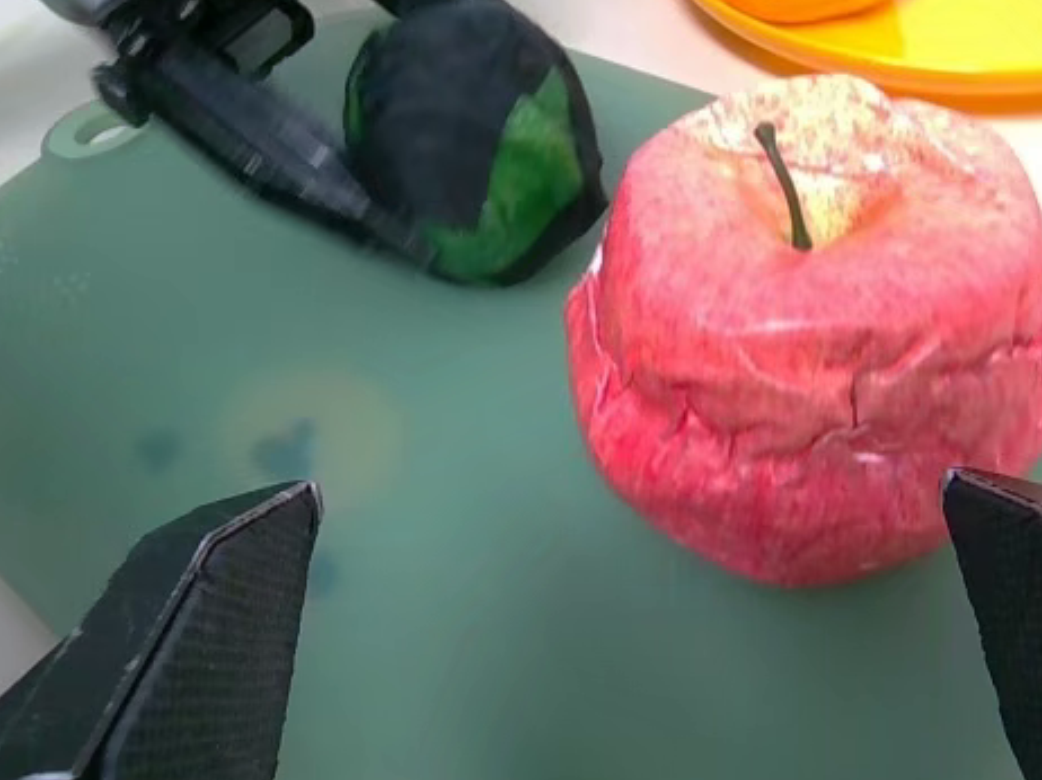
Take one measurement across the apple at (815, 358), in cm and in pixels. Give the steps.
Actual size ≈ 7.8 cm
Edges: (788, 80), (838, 580)
Size in the image = √((838 - 788)² + (580 - 80)²) = 502 px
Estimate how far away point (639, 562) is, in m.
0.16
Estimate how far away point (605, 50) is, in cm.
27.8
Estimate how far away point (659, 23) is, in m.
0.28
